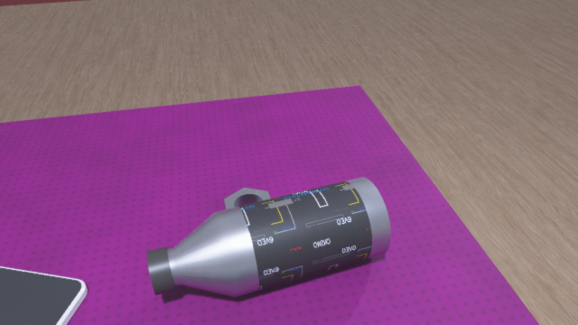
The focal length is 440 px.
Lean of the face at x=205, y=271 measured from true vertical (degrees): 23
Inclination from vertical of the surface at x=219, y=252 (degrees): 43
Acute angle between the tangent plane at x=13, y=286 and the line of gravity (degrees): 90
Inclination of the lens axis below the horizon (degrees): 36
